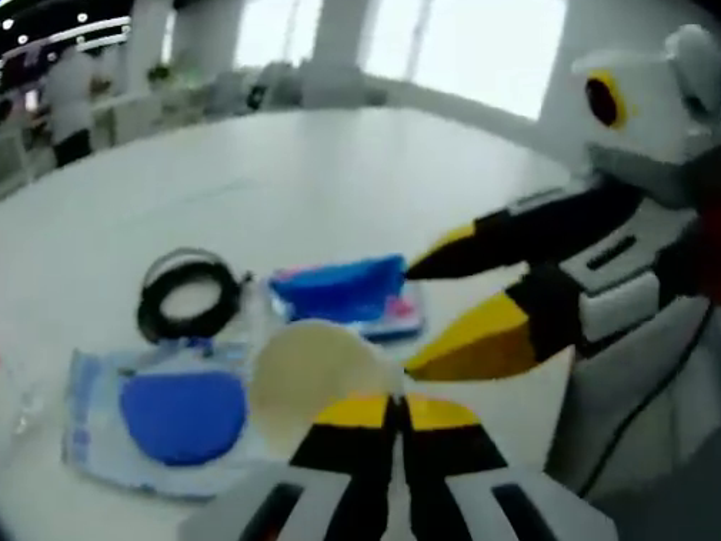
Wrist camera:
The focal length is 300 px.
Work out how far the cup at (316, 378) is from the camera's viewpoint. In cm, please.

12.3

Work out how far pixel (166, 201) is from the camera's viewpoint. In cm, please.

42.0

Work out how far pixel (170, 183) is from the camera's viewpoint. In cm, please.

47.5

Work out how far pixel (283, 438) is from the camera's viewpoint. In cm, please.

12.2

Work out how far pixel (496, 149) is from the camera's viewpoint. In cm, please.

118.1

Work out how far pixel (546, 144) is from the camera's viewpoint. In cm, please.

176.6

Which of the two, pixel (564, 46) or pixel (628, 157), is further from the camera?

pixel (564, 46)

